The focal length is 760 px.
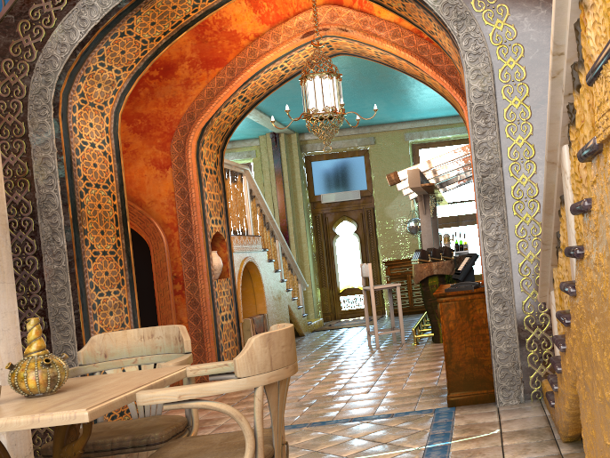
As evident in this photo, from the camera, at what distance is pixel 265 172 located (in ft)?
59.2

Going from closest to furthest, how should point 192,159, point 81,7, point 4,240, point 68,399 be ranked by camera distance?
point 68,399, point 4,240, point 81,7, point 192,159

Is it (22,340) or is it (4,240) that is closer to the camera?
(4,240)

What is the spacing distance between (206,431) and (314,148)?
11.5 metres

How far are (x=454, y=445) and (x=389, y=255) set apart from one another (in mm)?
12392

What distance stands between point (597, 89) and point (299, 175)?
51.2ft

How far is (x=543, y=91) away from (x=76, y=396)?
4648 millimetres

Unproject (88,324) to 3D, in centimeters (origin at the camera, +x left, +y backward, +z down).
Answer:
(187, -743, 87)

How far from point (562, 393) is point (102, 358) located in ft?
9.12

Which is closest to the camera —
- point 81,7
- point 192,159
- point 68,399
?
point 68,399

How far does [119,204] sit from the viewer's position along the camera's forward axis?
8.30 meters

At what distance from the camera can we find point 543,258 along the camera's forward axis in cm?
502

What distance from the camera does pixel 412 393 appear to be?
7586mm

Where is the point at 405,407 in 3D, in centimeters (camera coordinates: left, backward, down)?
(-95, -694, 166)

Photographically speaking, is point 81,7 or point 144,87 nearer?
point 81,7

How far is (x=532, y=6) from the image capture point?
21.3ft

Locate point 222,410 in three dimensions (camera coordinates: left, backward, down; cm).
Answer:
(31, -319, 73)

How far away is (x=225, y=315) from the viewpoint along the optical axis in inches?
431

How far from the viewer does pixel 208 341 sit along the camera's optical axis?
10.3 meters

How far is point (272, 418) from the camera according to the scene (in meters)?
3.38

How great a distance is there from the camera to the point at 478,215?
654 cm

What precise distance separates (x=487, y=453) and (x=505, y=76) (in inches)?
130

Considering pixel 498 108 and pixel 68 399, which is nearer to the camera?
pixel 68 399
